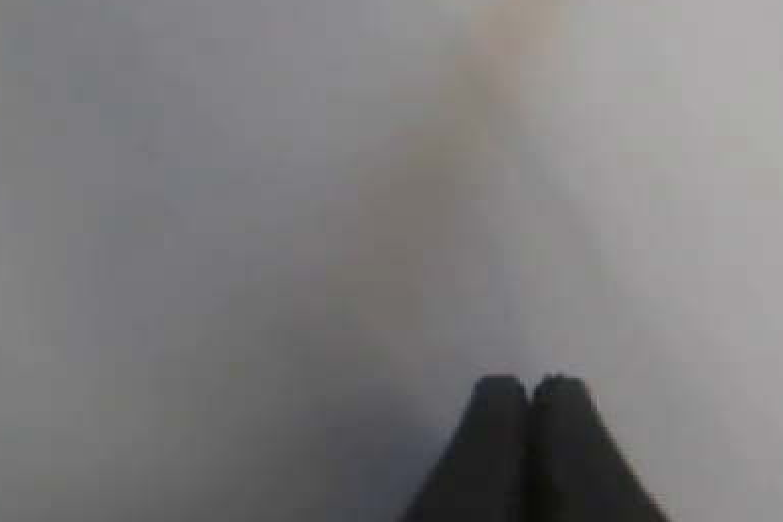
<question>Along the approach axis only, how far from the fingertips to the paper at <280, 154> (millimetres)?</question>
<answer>Looks like 27 mm.</answer>
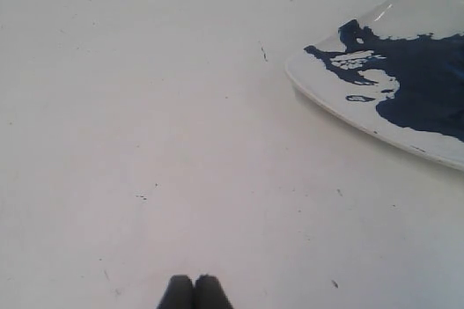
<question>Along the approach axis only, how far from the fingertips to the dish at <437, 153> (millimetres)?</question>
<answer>Looks like 188 mm.</answer>
